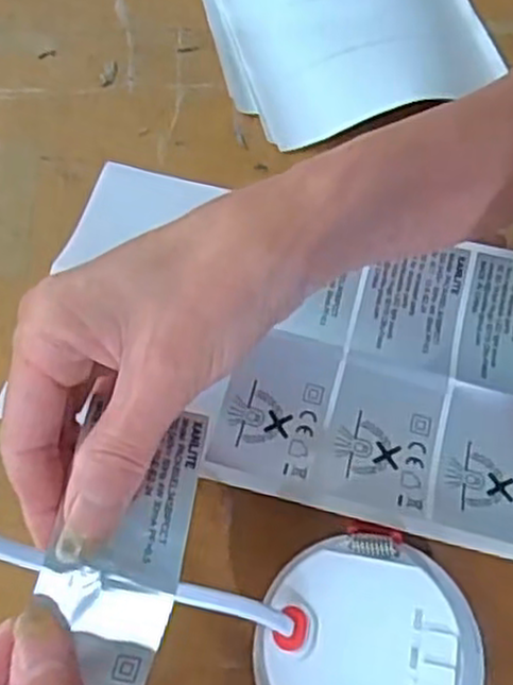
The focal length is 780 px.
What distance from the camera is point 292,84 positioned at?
1.225 feet

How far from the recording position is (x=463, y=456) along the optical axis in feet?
0.994

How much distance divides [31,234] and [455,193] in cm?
18.3

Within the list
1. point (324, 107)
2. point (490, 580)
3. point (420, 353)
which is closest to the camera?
point (490, 580)

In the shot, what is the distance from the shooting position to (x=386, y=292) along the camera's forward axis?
1.084ft

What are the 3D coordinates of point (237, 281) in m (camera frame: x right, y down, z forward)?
(-0.005, -0.017, 0.222)

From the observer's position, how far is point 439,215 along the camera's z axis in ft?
0.885

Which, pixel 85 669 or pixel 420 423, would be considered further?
pixel 420 423

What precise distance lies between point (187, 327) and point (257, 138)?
173 millimetres

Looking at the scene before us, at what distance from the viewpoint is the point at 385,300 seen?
0.329m

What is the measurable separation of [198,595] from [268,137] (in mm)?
213

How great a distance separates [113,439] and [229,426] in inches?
3.26

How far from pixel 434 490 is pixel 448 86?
0.189 m

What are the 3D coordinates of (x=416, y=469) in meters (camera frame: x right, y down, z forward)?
(0.060, 0.047, 0.301)

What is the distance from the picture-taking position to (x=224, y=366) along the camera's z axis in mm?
230

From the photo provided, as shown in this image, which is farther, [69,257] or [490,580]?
[69,257]

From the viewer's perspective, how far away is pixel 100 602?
0.767ft

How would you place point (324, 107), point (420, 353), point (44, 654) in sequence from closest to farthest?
point (44, 654), point (420, 353), point (324, 107)

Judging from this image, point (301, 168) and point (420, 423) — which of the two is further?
point (420, 423)

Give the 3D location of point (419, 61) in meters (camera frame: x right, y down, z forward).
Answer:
(0.079, -0.137, 0.369)

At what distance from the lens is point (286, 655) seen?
0.833 feet

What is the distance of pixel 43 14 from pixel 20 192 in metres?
0.116

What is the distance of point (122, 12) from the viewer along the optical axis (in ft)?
1.299
